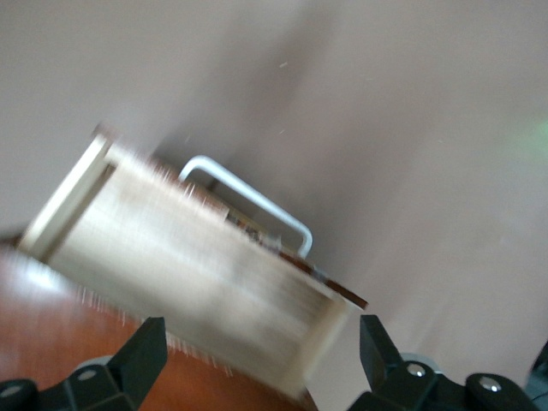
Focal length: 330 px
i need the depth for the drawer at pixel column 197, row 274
379 mm
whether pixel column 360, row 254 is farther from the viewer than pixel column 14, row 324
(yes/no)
yes
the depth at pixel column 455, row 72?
591 mm
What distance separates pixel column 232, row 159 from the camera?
506 mm
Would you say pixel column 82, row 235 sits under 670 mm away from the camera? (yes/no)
yes
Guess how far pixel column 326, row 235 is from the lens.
548 mm
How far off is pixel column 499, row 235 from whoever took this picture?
633 mm
